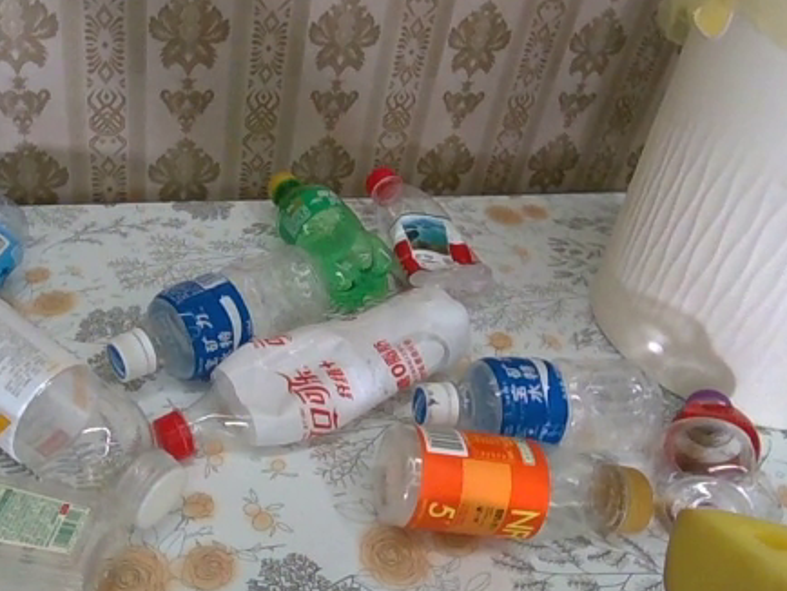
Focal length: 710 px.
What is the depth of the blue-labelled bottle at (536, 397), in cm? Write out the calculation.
Real size ≈ 16.3 cm
Endpoints: (423, 386), (663, 411)
Size in pixels = √((663 − 423)² + (411 − 386)²) = 241 px
Depth = focal length × real size ÷ size in pixels = 710 × 16.3 ÷ 241 = 48.0 cm
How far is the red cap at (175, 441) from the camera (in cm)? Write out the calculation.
Real size ≈ 2.9 cm
Endpoints: (166, 413), (182, 460)
Size in pixels = √((182 − 166)² + (460 − 413)²) = 50 px
Depth = focal length × real size ÷ size in pixels = 710 × 2.9 ÷ 50 = 41.2 cm
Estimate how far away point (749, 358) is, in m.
0.50
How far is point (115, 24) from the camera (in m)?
0.58
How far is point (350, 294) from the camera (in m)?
0.56
